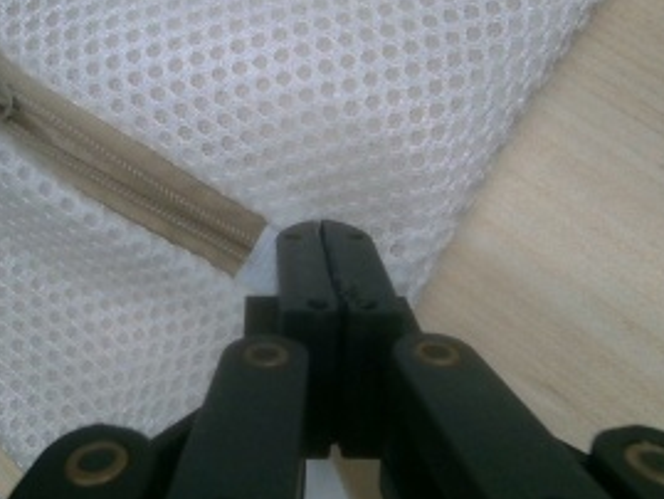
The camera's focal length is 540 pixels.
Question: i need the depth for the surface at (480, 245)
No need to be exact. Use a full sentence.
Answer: Looking through the camera, the surface at (480, 245) is about 12 centimetres away.

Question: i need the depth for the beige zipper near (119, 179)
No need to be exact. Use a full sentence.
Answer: Looking through the camera, the beige zipper near (119, 179) is about 11 centimetres away.

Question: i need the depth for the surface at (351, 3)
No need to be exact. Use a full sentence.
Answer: Looking through the camera, the surface at (351, 3) is about 12 centimetres away.

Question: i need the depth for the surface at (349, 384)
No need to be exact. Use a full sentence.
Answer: Looking through the camera, the surface at (349, 384) is about 7 centimetres away.

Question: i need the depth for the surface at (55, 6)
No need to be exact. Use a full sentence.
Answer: Looking through the camera, the surface at (55, 6) is about 12 centimetres away.

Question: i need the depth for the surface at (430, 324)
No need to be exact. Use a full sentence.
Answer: Looking through the camera, the surface at (430, 324) is about 12 centimetres away.

